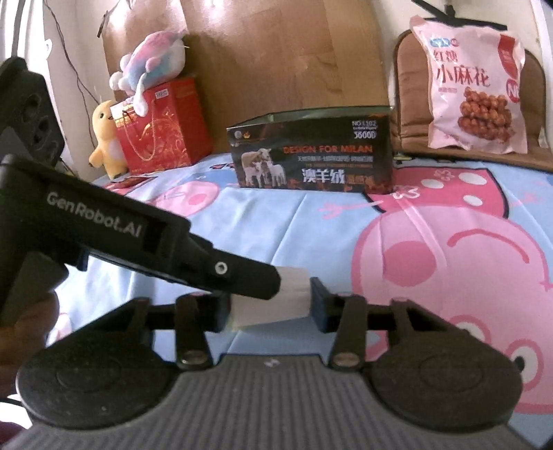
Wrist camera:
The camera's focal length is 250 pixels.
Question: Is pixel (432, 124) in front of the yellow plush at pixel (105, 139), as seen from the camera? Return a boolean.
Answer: True

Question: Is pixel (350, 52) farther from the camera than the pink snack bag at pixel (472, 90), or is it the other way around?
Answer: Pixel (350, 52).

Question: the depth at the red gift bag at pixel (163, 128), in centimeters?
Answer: 49.4 centimeters.

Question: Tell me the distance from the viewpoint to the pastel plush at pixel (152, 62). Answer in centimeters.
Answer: 39.6 centimeters.

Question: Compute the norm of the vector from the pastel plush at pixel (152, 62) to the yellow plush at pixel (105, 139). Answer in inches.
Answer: 10.7 inches.

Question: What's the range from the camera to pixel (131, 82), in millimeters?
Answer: 429 millimeters.

